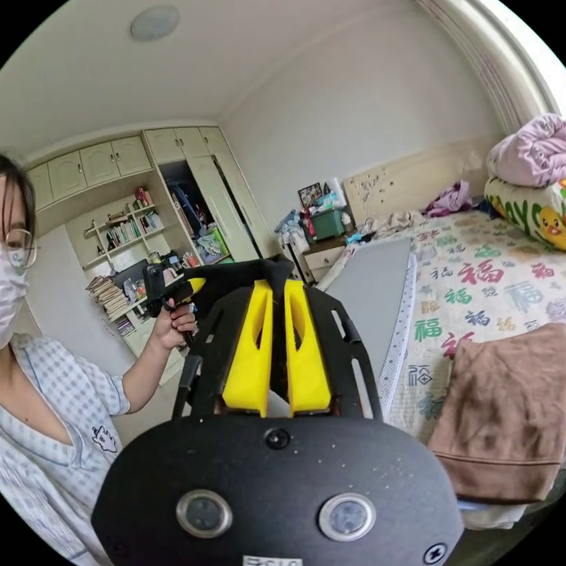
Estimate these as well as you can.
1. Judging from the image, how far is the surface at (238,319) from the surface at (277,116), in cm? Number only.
318.0
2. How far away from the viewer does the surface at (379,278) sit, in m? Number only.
1.066
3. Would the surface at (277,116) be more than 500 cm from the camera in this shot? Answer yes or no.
No
